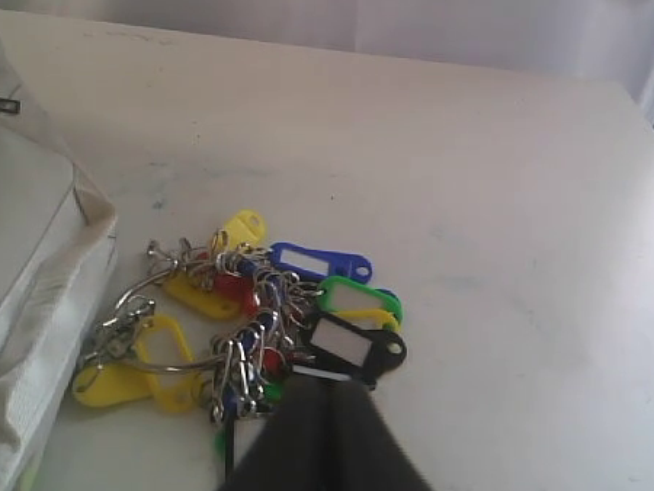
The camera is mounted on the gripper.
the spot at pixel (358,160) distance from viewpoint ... 53 centimetres
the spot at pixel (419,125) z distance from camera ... 59 centimetres
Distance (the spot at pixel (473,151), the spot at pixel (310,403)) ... 48 centimetres
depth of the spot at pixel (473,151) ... 56 centimetres
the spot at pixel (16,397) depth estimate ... 27 centimetres
